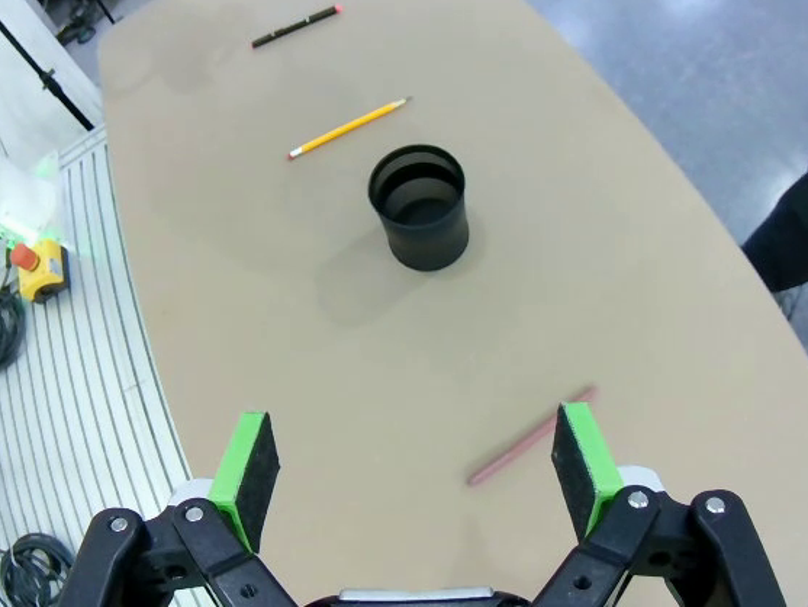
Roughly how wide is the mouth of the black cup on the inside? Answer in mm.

75 millimeters

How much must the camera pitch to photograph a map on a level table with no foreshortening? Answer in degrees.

20°

